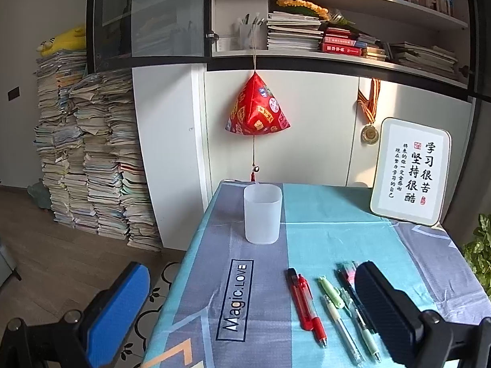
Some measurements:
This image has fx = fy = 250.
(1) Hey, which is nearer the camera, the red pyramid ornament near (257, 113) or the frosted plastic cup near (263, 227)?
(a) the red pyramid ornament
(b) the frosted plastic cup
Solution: (b) the frosted plastic cup
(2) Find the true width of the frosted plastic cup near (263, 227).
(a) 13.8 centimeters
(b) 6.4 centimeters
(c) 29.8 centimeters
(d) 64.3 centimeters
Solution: (b) 6.4 centimeters
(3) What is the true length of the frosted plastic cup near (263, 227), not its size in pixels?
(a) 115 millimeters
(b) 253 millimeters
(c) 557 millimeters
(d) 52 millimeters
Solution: (a) 115 millimeters
